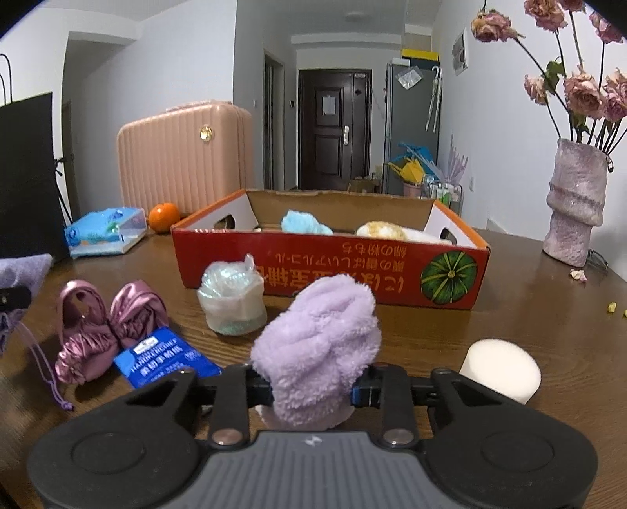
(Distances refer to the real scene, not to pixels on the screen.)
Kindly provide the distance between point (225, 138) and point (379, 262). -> 39.0 cm
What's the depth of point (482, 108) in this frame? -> 128.7 cm
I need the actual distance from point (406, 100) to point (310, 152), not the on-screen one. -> 231.1 cm
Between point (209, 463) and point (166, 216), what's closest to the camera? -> point (209, 463)
